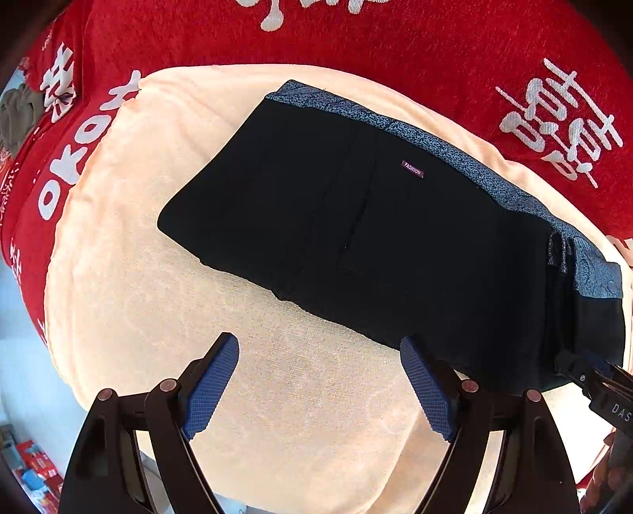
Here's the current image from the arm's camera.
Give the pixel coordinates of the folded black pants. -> (376, 237)
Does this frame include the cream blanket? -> Yes.
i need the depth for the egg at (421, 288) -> I don't see an egg.
